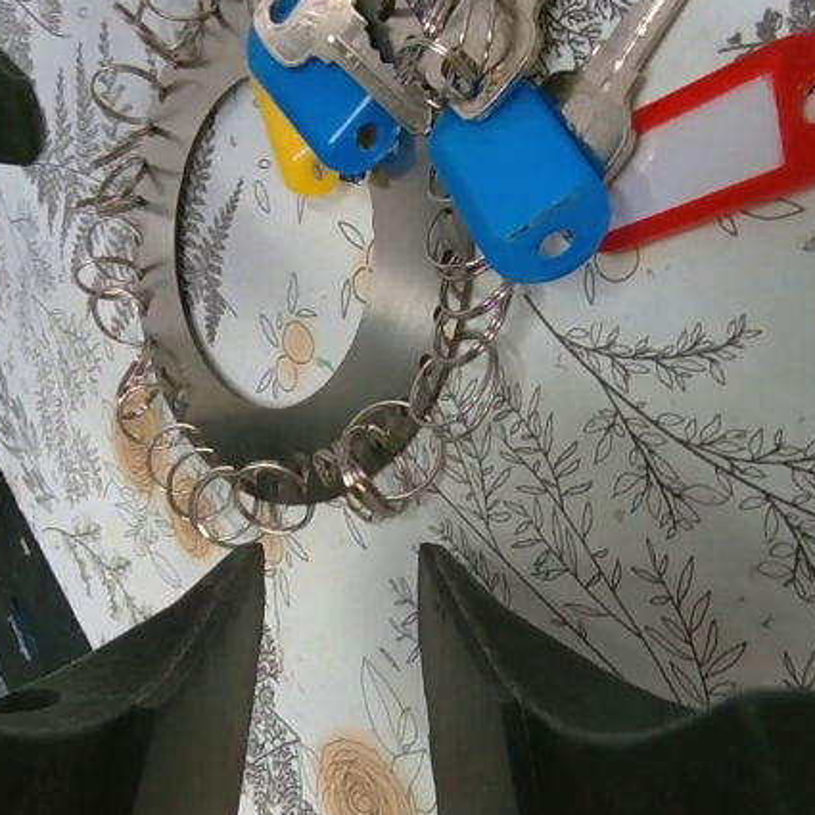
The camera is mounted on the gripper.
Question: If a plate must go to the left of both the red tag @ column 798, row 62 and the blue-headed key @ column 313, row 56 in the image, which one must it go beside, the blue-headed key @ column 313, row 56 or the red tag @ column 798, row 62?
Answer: the blue-headed key

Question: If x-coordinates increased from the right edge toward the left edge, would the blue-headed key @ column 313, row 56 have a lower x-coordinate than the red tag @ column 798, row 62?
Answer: no

